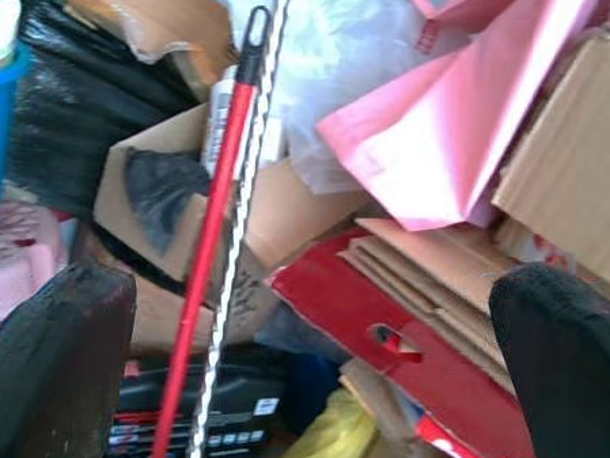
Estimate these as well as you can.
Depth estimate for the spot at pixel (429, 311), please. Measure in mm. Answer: 501 mm
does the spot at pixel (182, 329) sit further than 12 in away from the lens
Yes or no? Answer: Yes
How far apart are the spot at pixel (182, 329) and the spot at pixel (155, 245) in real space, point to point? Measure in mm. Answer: 120 mm
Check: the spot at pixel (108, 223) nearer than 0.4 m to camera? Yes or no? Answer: No
